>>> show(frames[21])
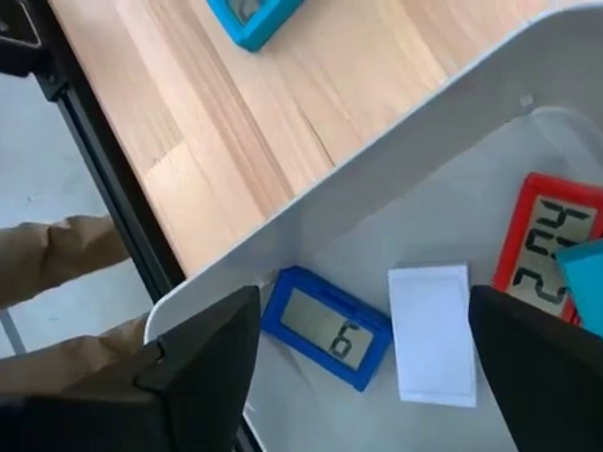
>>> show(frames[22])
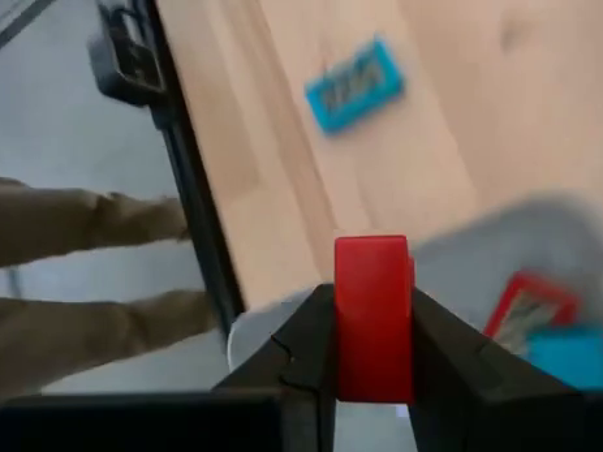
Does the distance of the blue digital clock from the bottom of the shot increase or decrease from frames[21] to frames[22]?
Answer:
Increase.
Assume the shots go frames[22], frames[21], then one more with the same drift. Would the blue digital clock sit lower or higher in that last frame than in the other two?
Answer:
Lower.
